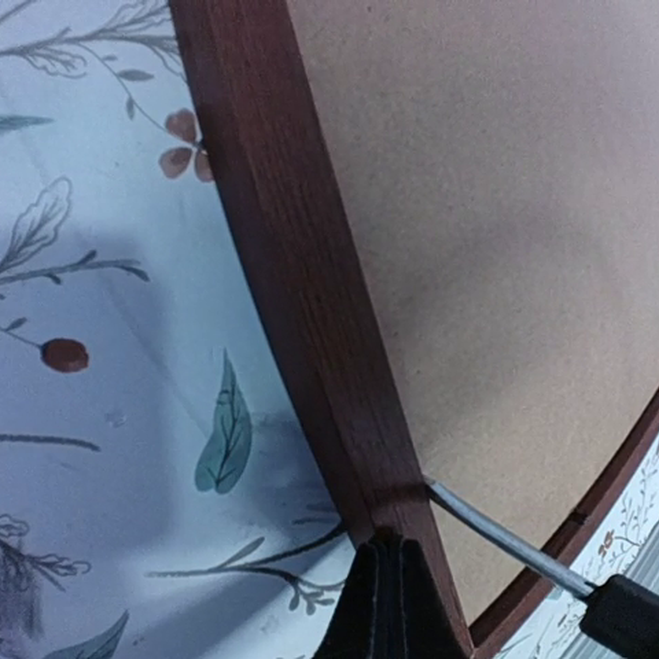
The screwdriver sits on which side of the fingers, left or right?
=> right
